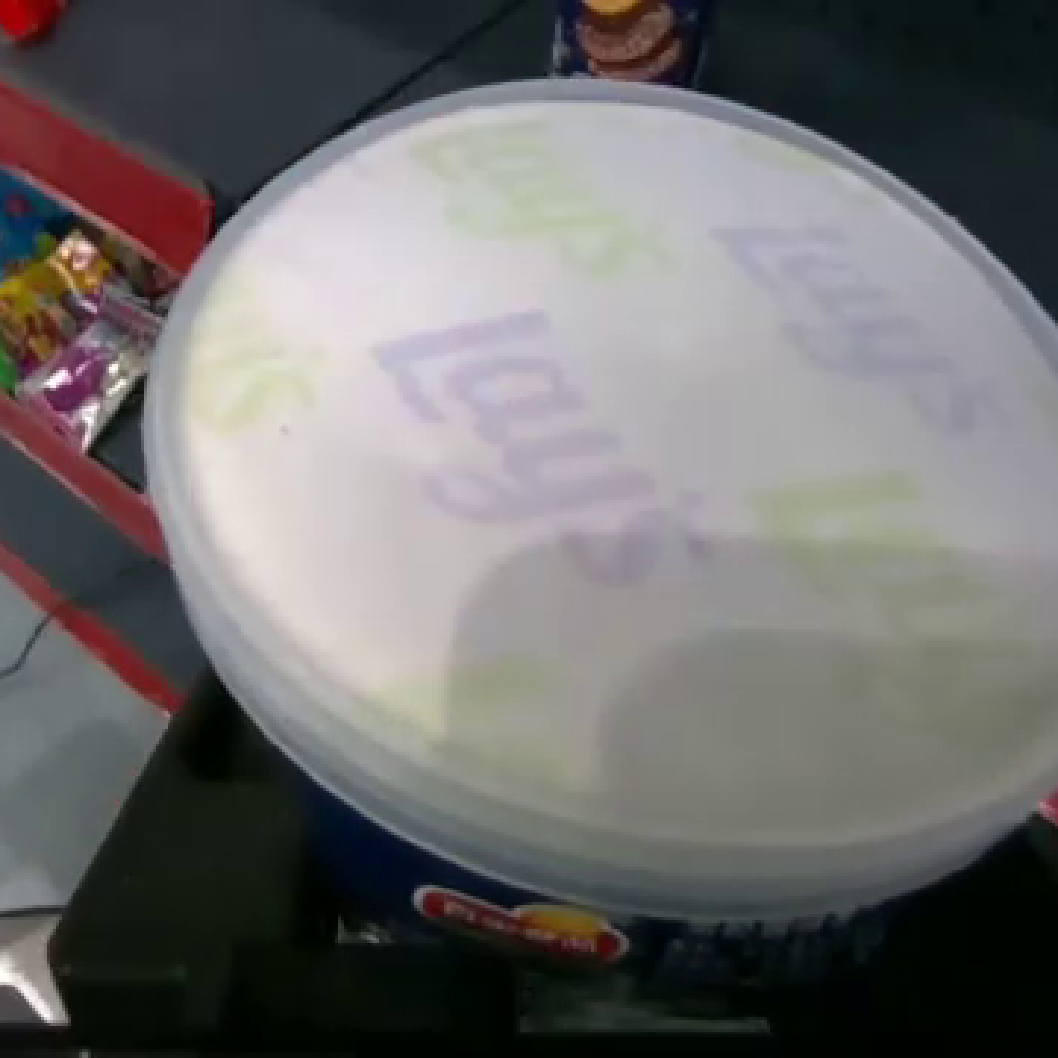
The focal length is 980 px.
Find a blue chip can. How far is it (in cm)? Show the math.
Location: (656, 54)
Edge pixels: (553, 42), (703, 42)
Apparent size = 703 - 553 = 150 px
Physical size ≈ 6.1 cm
Distance from the camera = focal length · physical size / apparent size = 980 · 6.1 / 150 = 39.9 cm
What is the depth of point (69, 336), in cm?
91.8
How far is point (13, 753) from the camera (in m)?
1.25
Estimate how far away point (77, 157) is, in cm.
45.5
